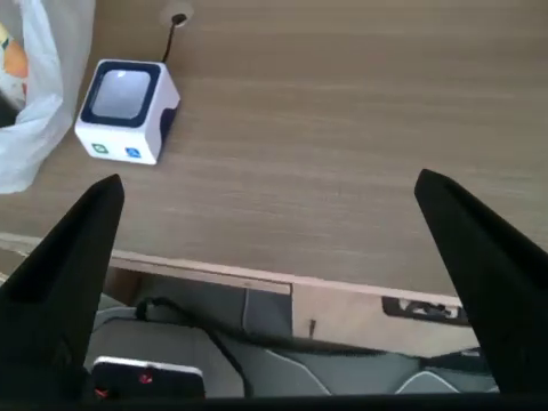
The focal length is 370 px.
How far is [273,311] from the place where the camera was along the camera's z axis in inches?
39.88

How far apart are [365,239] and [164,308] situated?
78.2 centimetres

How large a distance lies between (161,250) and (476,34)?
50.9cm

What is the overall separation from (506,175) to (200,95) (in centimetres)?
37.6

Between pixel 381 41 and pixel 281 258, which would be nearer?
pixel 281 258

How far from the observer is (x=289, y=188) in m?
0.424

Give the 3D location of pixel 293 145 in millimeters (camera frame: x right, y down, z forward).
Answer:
(23, -72, 451)

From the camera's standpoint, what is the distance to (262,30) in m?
0.551

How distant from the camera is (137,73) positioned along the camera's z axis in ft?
1.461

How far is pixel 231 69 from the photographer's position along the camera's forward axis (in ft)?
1.687

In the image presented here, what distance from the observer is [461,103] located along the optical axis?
18.87 inches

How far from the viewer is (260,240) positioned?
1.302 ft

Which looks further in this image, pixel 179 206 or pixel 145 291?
pixel 145 291

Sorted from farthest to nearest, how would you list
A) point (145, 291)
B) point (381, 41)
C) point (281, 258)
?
point (145, 291), point (381, 41), point (281, 258)

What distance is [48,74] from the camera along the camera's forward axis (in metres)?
0.397

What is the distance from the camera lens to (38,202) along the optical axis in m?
0.418

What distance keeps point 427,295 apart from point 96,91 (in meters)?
0.436

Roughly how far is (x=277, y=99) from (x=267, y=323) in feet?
2.247

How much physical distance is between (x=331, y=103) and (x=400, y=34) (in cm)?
16.2

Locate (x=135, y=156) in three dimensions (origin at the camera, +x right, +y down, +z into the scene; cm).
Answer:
(-16.7, -5.8, 43.3)

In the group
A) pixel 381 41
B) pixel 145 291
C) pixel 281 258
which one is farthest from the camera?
pixel 145 291

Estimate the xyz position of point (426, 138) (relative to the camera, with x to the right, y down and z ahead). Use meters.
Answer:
(0.177, -0.079, 0.455)

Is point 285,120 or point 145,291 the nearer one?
point 285,120
